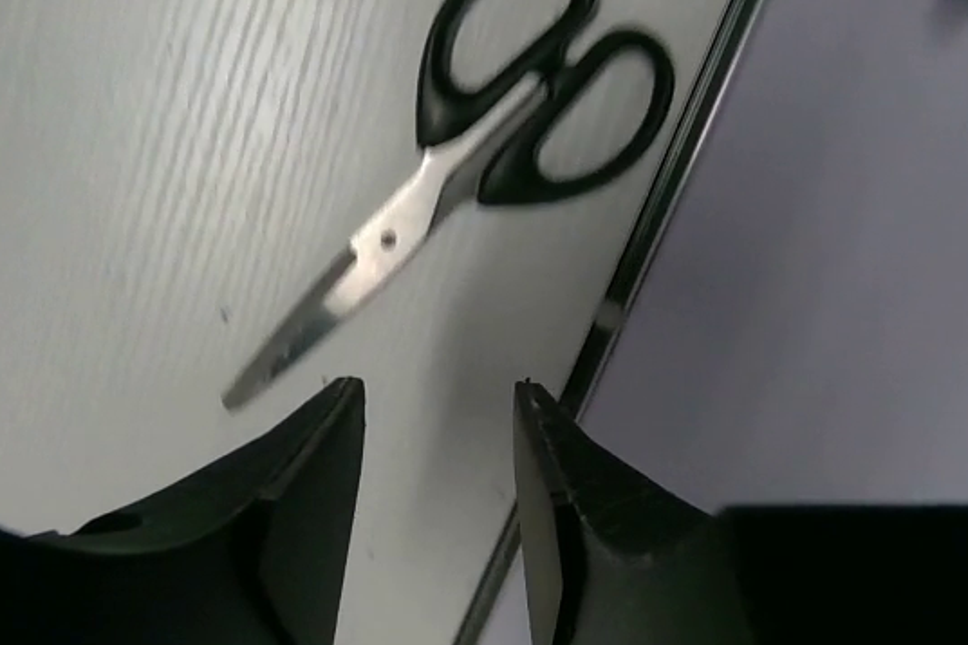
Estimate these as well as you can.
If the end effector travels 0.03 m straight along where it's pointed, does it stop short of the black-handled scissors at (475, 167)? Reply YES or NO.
YES
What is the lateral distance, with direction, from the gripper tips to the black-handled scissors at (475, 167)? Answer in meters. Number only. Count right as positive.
0.009
